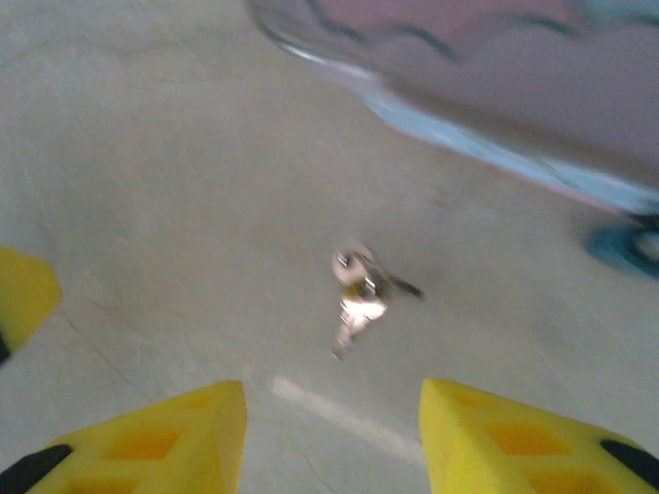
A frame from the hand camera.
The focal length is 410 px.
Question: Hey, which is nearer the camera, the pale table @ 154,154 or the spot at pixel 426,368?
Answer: The spot at pixel 426,368.

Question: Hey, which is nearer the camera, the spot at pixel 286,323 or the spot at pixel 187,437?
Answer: The spot at pixel 187,437.

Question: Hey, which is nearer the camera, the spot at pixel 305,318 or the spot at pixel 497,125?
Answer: The spot at pixel 497,125.

